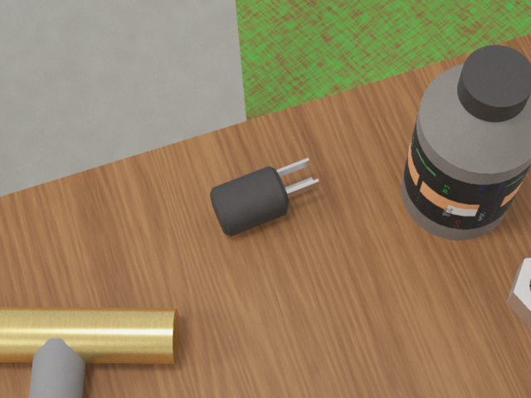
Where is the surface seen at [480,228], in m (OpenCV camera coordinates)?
(0.108, 0.015, 0.479)

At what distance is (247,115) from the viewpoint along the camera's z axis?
57.16 inches

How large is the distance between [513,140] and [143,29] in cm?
50.8

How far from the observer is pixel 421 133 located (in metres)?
0.43

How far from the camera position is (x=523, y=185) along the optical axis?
502mm

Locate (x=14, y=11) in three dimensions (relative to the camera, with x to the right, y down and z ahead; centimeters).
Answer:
(-18.8, -14.1, 71.9)

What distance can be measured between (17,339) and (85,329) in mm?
32

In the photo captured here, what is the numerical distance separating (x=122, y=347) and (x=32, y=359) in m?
0.04

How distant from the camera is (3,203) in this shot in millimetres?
506

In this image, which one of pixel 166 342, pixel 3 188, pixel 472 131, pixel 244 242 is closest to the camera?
pixel 472 131

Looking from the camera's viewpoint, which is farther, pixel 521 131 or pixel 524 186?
pixel 524 186

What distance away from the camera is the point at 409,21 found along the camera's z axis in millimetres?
1513

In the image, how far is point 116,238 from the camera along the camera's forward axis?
0.50m

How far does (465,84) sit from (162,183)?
181 millimetres

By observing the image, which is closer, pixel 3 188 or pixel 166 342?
pixel 166 342

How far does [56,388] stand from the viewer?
17.29 inches

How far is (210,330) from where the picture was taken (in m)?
0.47
